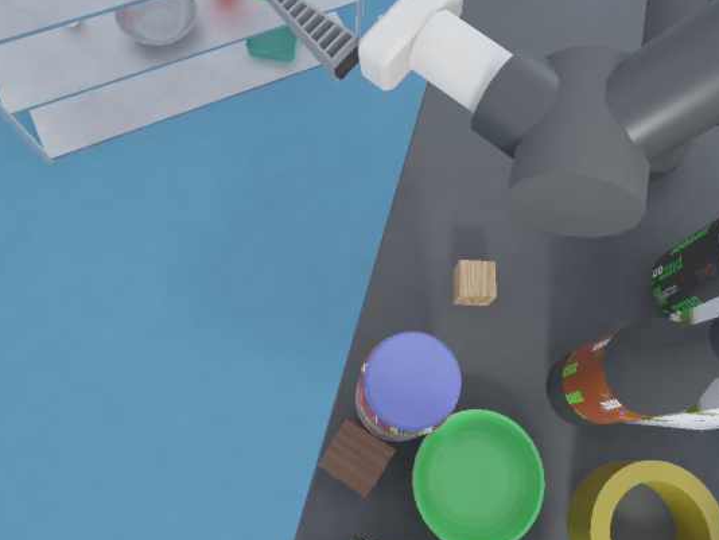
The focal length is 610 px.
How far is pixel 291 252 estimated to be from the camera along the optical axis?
4.645ft

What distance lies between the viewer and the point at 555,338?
50.9 centimetres

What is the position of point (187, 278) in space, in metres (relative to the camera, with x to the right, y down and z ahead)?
(-0.375, 0.017, 1.391)

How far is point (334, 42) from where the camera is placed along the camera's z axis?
425 millimetres

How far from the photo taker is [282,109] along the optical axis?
152.6 centimetres

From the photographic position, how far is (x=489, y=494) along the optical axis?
467 mm

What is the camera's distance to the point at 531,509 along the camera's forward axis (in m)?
0.448

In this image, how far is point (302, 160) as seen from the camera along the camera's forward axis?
148.6 centimetres

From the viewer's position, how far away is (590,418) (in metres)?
0.441

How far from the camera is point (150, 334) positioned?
135.1 cm

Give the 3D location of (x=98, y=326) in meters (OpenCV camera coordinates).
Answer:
(-0.544, 0.118, 1.354)

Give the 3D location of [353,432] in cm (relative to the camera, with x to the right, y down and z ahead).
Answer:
(-0.4, 11.8, 44.8)
